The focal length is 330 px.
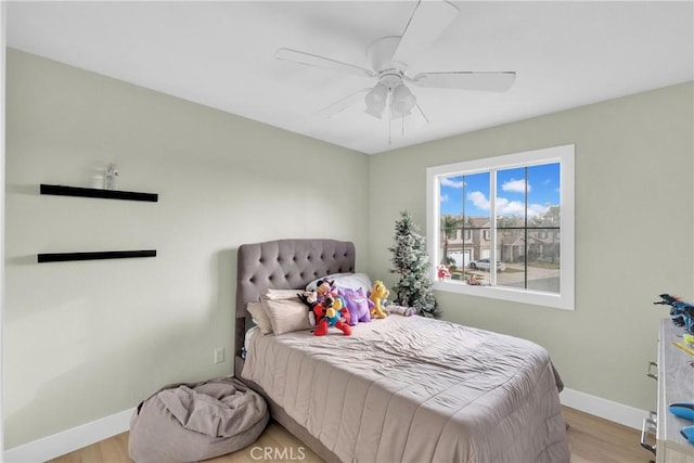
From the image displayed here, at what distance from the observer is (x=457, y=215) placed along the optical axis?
3760 mm

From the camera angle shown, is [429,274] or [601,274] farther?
[429,274]

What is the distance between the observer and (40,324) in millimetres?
2096

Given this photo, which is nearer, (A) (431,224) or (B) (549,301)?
(B) (549,301)

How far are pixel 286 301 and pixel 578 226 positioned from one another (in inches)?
101

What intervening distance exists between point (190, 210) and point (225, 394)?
1.49 meters

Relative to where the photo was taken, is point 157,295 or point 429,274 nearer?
point 157,295

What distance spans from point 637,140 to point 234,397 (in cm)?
363

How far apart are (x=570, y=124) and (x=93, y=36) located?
3495mm

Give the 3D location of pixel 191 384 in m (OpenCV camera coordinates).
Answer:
(-1.24, 1.22, 2.63)

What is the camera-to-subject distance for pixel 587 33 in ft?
5.83

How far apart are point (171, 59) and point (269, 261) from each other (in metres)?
1.79

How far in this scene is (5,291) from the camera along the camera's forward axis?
1992 millimetres

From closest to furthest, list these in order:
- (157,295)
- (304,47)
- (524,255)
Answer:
(304,47) → (157,295) → (524,255)

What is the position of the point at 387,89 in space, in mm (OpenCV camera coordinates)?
(249, -872, 2025)

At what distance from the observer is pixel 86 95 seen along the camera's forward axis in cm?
227

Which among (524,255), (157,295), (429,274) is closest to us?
(157,295)

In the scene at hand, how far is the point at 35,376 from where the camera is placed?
2.07 m

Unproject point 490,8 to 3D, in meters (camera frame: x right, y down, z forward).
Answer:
(0.69, -1.07, 1.59)

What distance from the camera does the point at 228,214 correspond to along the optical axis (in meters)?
2.99

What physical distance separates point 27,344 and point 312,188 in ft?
8.61

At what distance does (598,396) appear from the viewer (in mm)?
2715

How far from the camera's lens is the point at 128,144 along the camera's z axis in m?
2.45
